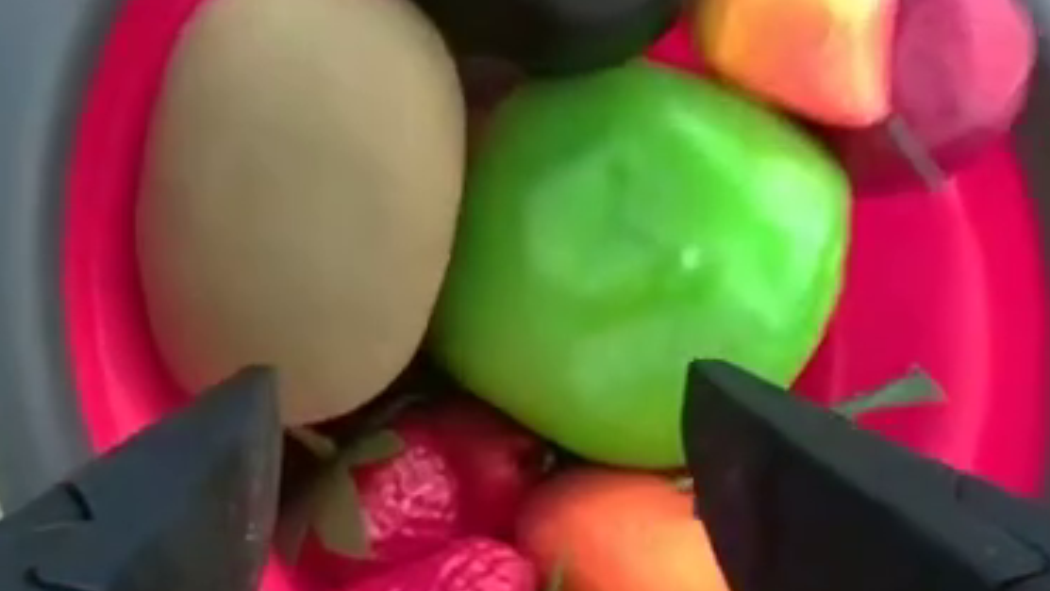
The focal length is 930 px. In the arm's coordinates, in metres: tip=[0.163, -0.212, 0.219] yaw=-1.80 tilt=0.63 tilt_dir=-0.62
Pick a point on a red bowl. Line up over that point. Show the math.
Red bowl: pixel (989, 320)
Where the gripper would land: (398, 425)
Error right in the image ≈ 0.121 m
Error up in the image ≈ 0.022 m
Image right, in the arm's axes = (cos(yaw), sin(yaw)) = (cos(-1.80), sin(-1.80)) = (-0.227, -0.974)
Image up, in the arm's axes = (-sin(yaw), cos(yaw)) = (0.974, -0.227)
Move = error right × image right + error up × image up = 0.121 × (-0.227, -0.974) + 0.022 × (0.974, -0.227) = (-0.006, -0.123) m
Goal = tip + move = (0.163, -0.212) + (-0.006, -0.123) = (0.157, -0.335) m
Length of the move = √((-0.006)² + (-0.123)²) = 0.123 m
Lined up already (within 0.02 m)? 0.123 ≥ 0.02, so no
